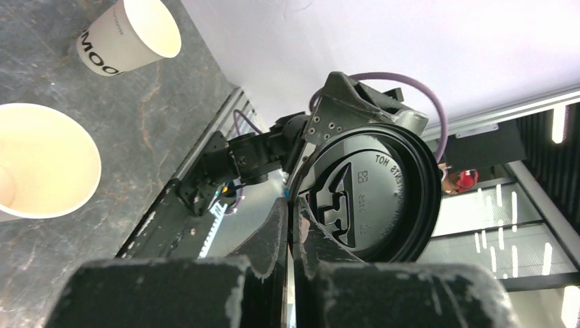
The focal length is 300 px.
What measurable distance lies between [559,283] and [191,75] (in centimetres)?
390.6

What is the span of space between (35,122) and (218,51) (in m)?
0.550

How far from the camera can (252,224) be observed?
2.231 ft

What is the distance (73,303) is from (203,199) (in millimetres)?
519

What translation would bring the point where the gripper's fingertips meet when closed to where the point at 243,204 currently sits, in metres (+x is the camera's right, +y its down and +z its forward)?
(-0.114, 0.071, 0.515)

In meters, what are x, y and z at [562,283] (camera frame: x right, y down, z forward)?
(2.648, 1.179, 2.897)

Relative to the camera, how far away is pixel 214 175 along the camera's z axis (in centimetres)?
54.5

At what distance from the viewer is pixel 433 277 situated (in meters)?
0.032

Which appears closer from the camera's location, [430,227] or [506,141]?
[430,227]

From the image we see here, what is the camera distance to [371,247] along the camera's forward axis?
16.7cm

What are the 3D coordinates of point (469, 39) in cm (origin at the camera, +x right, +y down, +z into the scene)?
(39.1, -28.1, 65.4)

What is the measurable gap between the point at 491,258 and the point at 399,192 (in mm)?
3942

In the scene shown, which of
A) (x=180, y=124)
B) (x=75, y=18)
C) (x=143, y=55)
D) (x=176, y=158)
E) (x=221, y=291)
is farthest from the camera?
(x=180, y=124)

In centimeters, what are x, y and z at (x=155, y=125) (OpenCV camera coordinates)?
(-22.9, -6.5, 48.3)

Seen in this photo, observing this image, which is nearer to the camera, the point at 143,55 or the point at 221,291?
the point at 221,291

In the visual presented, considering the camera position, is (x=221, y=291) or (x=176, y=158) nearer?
(x=221, y=291)

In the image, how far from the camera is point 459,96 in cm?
74.2

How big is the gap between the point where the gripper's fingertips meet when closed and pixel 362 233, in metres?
0.046

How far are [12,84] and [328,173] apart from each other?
0.366m

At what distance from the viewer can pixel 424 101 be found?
76.1cm

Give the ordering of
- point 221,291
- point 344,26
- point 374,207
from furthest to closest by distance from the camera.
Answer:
point 344,26 → point 374,207 → point 221,291

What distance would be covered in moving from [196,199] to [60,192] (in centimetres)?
25.9

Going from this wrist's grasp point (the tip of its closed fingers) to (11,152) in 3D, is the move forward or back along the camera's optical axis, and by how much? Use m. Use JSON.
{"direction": "forward", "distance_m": 0.116}

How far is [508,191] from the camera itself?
3496 millimetres

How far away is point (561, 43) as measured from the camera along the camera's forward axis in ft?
2.091

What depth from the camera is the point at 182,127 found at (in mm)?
541

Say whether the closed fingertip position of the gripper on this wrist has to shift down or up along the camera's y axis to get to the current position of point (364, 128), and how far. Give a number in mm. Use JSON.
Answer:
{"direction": "up", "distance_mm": 36}
